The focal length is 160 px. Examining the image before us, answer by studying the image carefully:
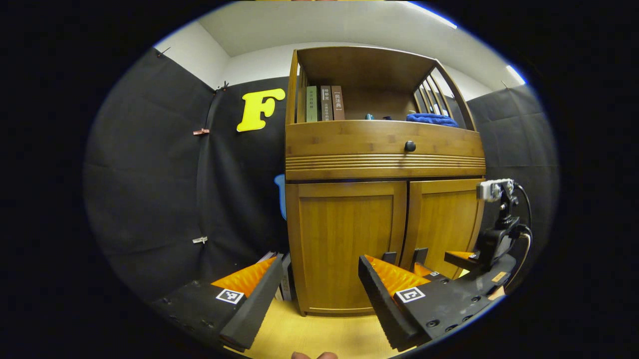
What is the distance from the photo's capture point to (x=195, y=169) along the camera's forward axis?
721 millimetres

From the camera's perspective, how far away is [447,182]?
0.997ft

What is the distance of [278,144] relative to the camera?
0.782 m

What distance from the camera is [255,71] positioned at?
84.9 centimetres

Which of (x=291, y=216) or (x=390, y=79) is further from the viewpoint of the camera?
(x=390, y=79)

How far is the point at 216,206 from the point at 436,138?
104.3 cm

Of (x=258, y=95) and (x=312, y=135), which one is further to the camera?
(x=258, y=95)

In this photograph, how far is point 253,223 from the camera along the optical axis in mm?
796

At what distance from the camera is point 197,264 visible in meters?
0.611

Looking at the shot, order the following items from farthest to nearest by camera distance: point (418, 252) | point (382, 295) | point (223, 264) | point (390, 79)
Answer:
1. point (223, 264)
2. point (390, 79)
3. point (418, 252)
4. point (382, 295)

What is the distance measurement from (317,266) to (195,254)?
2.579ft

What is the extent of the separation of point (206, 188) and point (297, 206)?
727mm

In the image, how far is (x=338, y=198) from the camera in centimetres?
34.8

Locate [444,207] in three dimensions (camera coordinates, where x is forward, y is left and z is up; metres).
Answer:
(0.311, -0.320, -0.072)

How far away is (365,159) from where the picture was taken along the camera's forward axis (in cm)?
33.2

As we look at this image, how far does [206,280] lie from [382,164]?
3.867 ft

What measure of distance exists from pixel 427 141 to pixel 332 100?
42.1 cm

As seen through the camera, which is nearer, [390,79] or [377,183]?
[377,183]

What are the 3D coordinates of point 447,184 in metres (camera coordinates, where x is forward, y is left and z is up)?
(0.304, -0.320, -0.006)

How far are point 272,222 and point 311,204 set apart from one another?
0.523 meters

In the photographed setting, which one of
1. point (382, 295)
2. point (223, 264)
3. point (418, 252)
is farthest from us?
point (223, 264)

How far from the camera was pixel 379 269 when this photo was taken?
0.110 metres

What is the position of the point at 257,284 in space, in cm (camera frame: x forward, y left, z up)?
(8.6, 4.5, -8.3)
